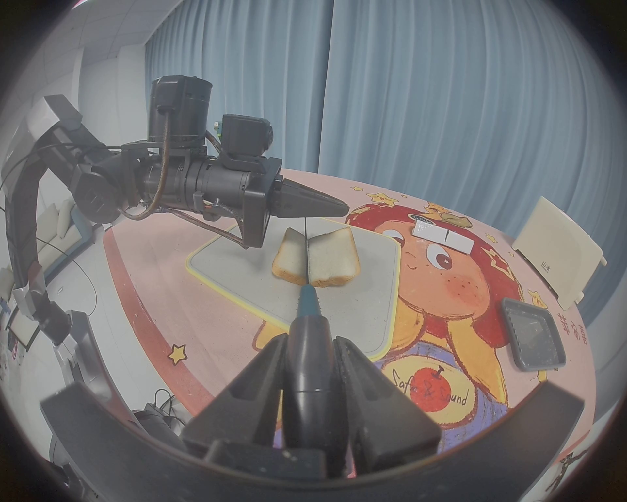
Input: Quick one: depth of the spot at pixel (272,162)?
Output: About 16 cm.
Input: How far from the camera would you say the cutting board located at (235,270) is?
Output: About 19 cm.
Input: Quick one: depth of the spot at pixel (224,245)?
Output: About 22 cm.
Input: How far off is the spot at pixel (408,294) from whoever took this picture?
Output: About 18 cm.
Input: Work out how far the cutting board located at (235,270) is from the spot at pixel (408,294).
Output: About 21 cm.
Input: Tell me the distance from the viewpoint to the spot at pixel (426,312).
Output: About 16 cm.
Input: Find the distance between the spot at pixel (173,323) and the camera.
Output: About 13 cm.
